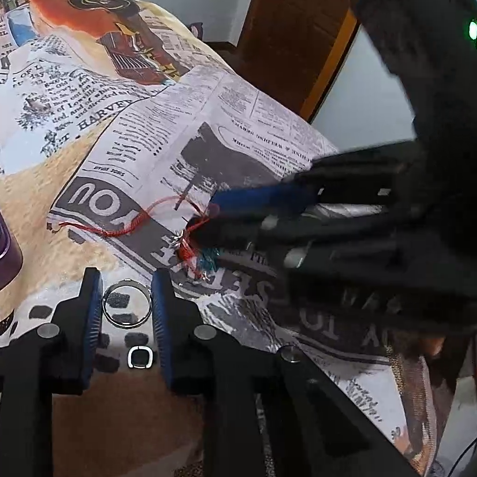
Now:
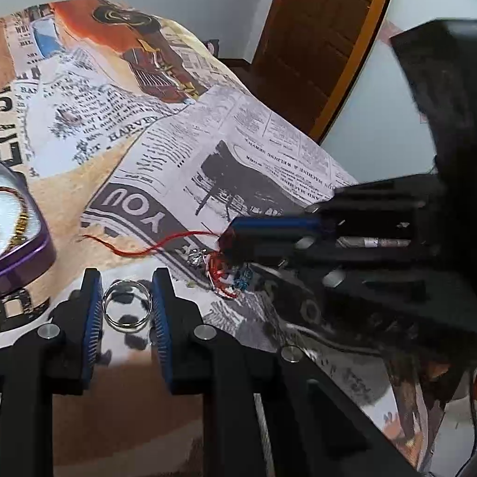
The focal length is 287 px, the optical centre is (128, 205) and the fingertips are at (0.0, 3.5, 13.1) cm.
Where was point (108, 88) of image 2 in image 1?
[80, 73]
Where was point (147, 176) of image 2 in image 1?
[118, 168]
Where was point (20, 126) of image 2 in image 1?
out of view
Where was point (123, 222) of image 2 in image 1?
[90, 224]
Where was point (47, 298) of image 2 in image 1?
[12, 310]
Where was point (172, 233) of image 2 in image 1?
[147, 233]
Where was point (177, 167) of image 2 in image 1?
[153, 155]
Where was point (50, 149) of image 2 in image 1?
[16, 142]
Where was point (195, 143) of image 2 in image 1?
[174, 126]
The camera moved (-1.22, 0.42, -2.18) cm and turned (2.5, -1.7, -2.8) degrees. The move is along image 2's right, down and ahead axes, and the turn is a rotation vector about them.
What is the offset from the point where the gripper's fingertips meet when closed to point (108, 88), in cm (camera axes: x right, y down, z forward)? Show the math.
Match in image 1: (80, 73)
Lens distortion: too large to triangulate
Depth by eye ≈ 28.9 cm
Right of the camera ≈ -2.1 cm
Down from the camera ≈ -12.6 cm
From the fingertips = (right, down, depth) − fingertips = (-2.1, -12.6, 28.9) − (0.0, 3.5, 13.1) = (-2.1, -16.1, 15.8) cm
Between the fingers? no
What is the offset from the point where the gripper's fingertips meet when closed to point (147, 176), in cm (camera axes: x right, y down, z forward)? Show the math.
Match in image 1: (118, 168)
Lens distortion: small
With the camera's turn undone = (118, 168) rotated by (-2.5, 1.7, 2.8) degrees = (128, 180)
Shift in x = 128 − 147 = -19 px
Pixels from centre = 128 − 128 = 0 px
Depth = (focal length × move right − pixels from centre × move ahead) ÷ shift = (287 × (-1.22) − 0 × (-2.18)) ÷ (-19) = (-350.14 − 0) ÷ (-19) = -350.14 ÷ (-19) = 18.4 cm
Right of the camera = (x − centre x) × depth ÷ focal length = (147 − 128) × 18.4 ÷ 287 = 1.2 cm
Down from the camera = (y − centre y) × depth ÷ focal length = (176 − 205) × 18.4 ÷ 287 = -1.9 cm
From the fingertips = (right, down, depth) − fingertips = (1.2, -1.9, 18.4) − (0.0, 3.5, 13.1) = (1.2, -5.4, 5.3) cm
Between the fingers? no
